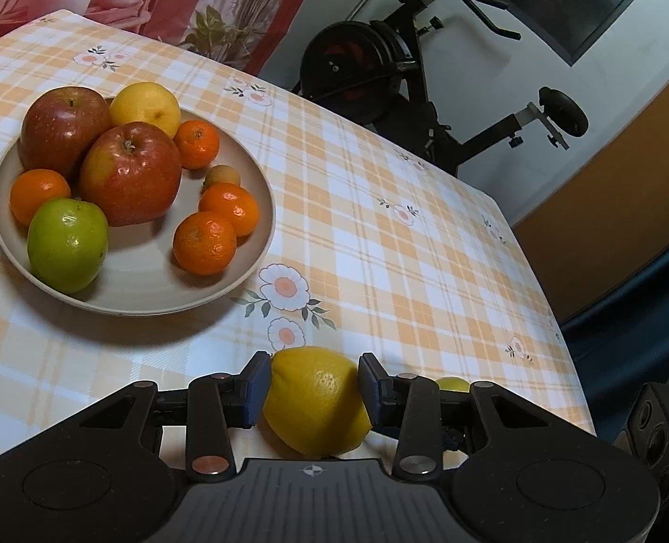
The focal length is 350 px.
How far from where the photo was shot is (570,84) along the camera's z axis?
104.3cm

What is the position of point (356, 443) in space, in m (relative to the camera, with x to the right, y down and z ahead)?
(0.012, 0.083, 0.156)

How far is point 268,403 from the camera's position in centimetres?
15.5

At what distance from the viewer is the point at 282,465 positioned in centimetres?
6.0

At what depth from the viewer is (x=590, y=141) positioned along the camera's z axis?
1084mm

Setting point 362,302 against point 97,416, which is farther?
point 362,302

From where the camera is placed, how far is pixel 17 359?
0.119 metres

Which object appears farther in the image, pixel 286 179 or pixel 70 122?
pixel 286 179

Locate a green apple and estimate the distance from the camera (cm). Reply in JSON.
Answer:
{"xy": [66, 243], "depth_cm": 12.6}

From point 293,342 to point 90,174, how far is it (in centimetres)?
16.2

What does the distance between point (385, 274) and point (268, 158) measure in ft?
0.519

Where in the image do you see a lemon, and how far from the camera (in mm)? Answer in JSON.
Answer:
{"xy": [316, 401], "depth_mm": 148}

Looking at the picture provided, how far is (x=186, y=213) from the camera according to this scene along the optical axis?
0.230 m

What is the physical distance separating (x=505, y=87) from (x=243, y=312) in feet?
4.917

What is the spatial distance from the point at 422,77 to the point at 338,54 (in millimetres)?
374

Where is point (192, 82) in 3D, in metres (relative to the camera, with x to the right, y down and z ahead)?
(-0.159, -0.218, 0.339)

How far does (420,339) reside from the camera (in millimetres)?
299

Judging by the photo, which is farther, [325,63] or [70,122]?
[325,63]

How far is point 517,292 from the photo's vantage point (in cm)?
48.8

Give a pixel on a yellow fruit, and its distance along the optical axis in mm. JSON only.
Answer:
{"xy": [145, 108], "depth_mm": 192}
